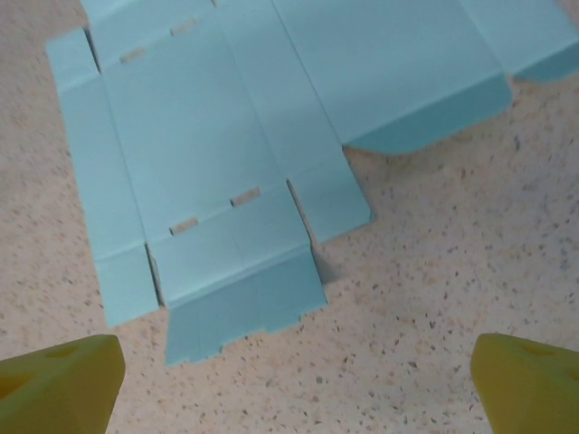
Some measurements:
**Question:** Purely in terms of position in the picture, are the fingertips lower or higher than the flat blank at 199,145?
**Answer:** Lower.

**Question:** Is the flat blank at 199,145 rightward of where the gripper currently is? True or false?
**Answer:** False.

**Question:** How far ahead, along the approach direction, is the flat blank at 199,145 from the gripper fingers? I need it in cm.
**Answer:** 16.8

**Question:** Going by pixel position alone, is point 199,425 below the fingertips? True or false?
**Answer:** True.

